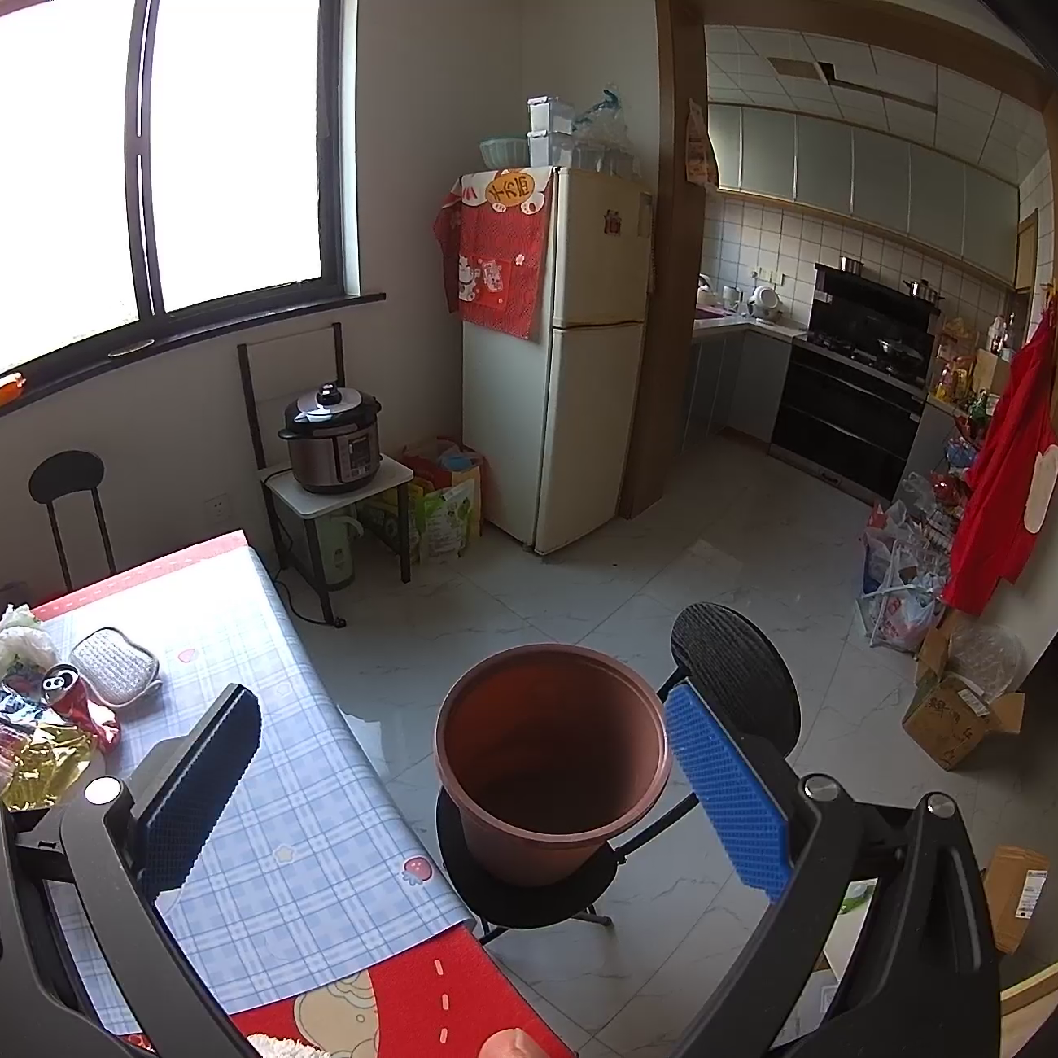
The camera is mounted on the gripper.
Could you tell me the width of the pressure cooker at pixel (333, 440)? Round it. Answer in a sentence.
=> My estimate is 0.27 m.
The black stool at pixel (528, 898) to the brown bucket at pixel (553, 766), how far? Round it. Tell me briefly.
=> Around 0.20 m, point to point.
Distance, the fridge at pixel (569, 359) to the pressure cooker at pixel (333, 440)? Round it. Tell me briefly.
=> Looks like 0.76 m.
